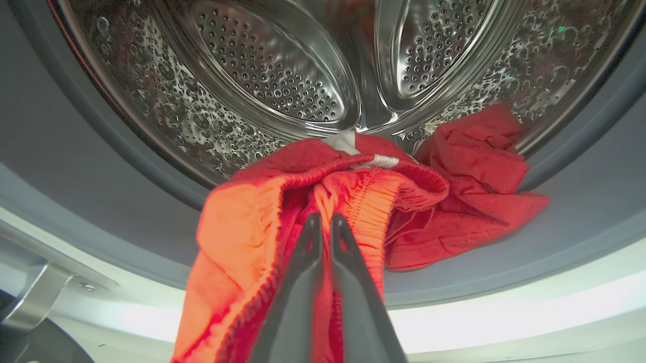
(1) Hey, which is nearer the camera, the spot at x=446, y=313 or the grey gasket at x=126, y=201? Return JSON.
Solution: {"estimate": "grey gasket at x=126, y=201"}
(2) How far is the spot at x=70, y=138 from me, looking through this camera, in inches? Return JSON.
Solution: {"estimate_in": 4.3}
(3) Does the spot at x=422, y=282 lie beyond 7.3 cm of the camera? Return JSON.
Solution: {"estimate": true}
